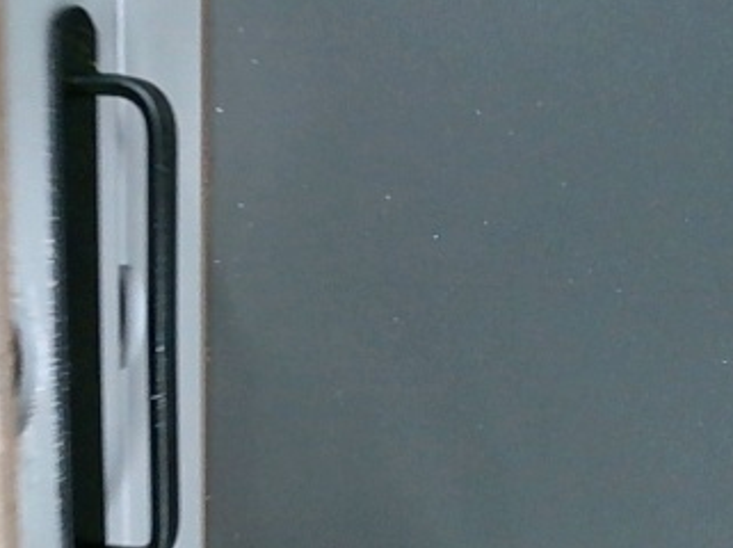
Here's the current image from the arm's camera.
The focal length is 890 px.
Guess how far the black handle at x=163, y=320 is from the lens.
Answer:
274 millimeters
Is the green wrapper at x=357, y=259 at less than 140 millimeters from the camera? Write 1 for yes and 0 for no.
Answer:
Green wrapper not visible
